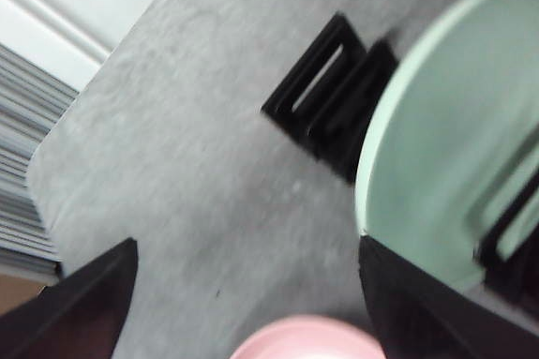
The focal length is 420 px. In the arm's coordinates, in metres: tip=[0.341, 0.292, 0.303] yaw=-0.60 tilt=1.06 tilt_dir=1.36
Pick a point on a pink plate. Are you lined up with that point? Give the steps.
Pink plate: at (305, 345)
Where the gripper would land if it went straight down: (451, 355)
Error right in the image ≈ -0.109 m
Error up in the image ≈ 0.013 m
Image right, in the arm's axes = (cos(yaw), sin(yaw)) = (cos(-0.60), sin(-0.60)) = (0.825, -0.565)
Image up, in the arm's axes = (-sin(yaw), cos(yaw)) = (0.565, 0.825)
Move = error right × image right + error up × image up = -0.109 × (0.825, -0.565) + 0.013 × (0.565, 0.825) = (-0.083, 0.072) m
New position = tip + move = (0.341, 0.292) + (-0.083, 0.072) = (0.258, 0.364) m
Distance to move = √((-0.083)² + 0.072²) = 0.110 m
Lined up (within 0.02 m)? 0.110 ≥ 0.02, so no
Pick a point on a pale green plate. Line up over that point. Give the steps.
Pale green plate: at (450, 150)
Where the gripper would land if it went straight down: (451, 355)
Error right in the image ≈ 0.048 m
Error up in the image ≈ 0.104 m
Image right, in the arm's axes = (cos(yaw), sin(yaw)) = (cos(-0.60), sin(-0.60)) = (0.825, -0.565)
Image up, in the arm's axes = (-sin(yaw), cos(yaw)) = (0.565, 0.825)
Move = error right × image right + error up × image up = 0.048 × (0.825, -0.565) + 0.104 × (0.565, 0.825) = (0.098, 0.059) m
New position = tip + move = (0.341, 0.292) + (0.098, 0.059) = (0.439, 0.351) m
Distance to move = √(0.098² + 0.059²) = 0.114 m
Lined up before moving (within 0.02 m)? 0.114 ≥ 0.02, so no
